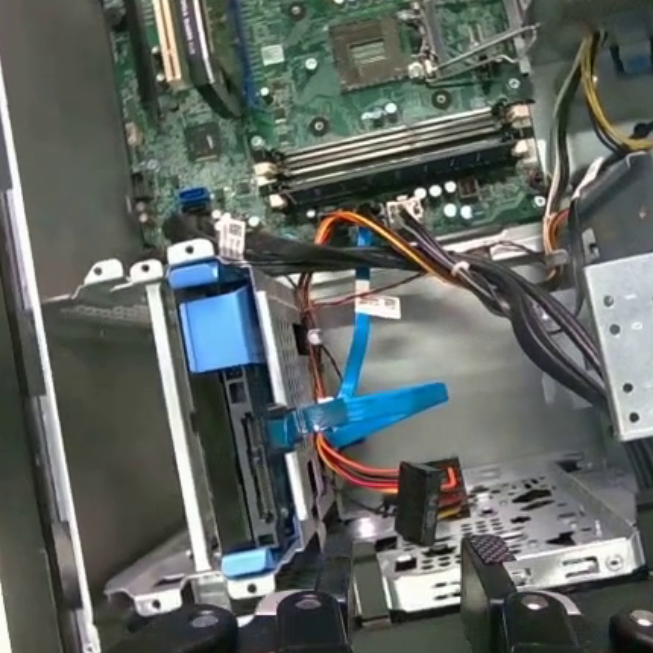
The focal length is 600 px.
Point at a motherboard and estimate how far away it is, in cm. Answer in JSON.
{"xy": [292, 88], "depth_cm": 37.0}
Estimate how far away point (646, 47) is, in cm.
36.3
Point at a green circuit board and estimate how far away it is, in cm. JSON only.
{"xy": [295, 15], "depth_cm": 37.2}
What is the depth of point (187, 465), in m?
0.223
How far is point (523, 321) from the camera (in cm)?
26.0
